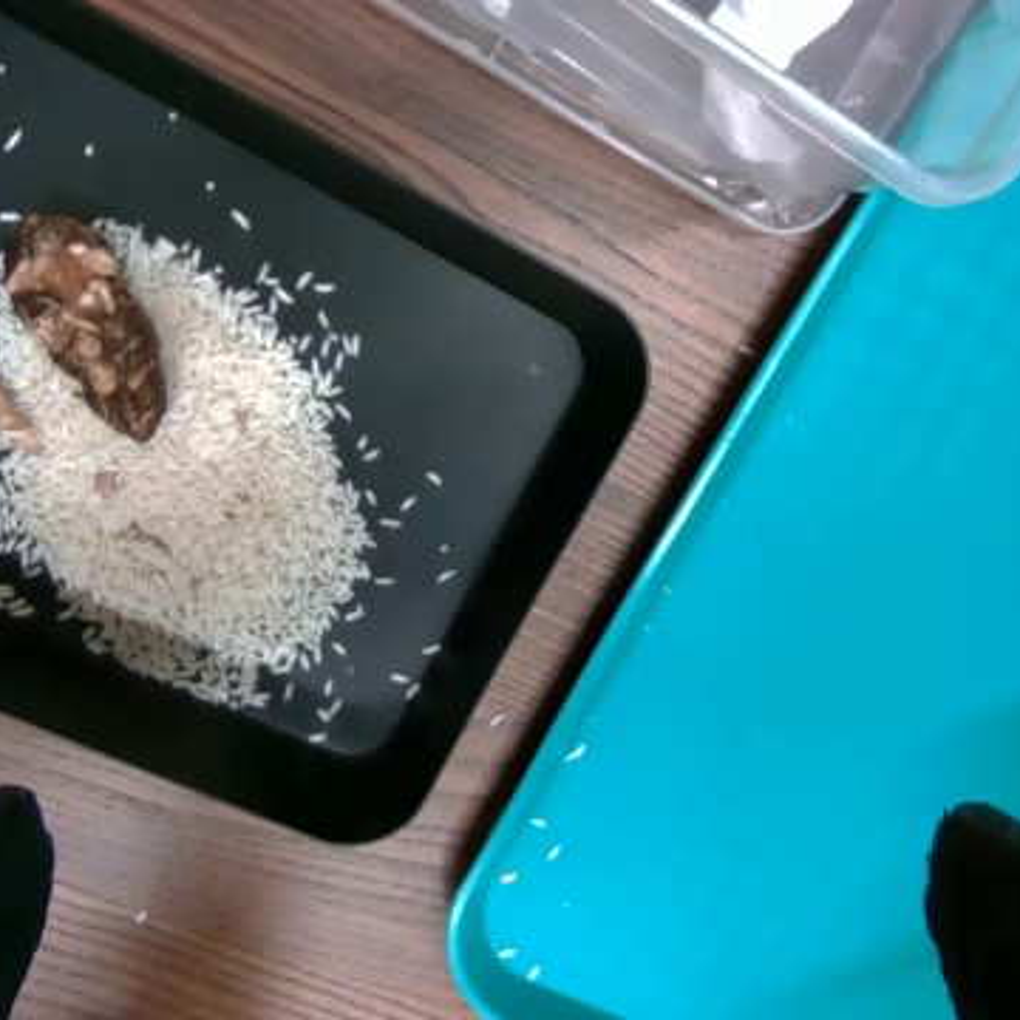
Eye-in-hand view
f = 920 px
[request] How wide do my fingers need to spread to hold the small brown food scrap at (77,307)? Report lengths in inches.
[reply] 1.1 inches
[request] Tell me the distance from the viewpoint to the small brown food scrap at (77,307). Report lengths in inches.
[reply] 10.1 inches
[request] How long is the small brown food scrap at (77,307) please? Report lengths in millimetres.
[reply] 71 millimetres
